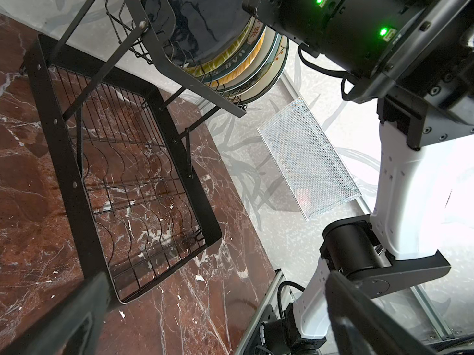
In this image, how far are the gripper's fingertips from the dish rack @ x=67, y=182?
28.5 cm
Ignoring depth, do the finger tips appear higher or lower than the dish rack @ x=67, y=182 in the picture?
lower
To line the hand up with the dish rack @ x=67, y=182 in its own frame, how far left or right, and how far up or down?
left: 20.1 cm, down: 7.1 cm
